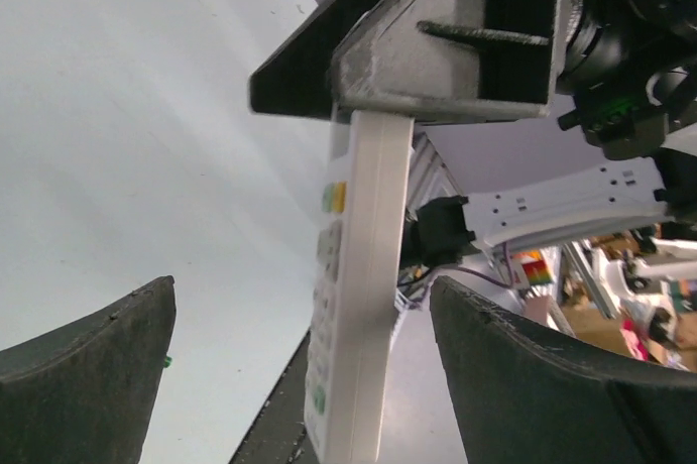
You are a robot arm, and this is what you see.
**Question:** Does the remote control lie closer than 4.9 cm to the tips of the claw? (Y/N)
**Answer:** Y.

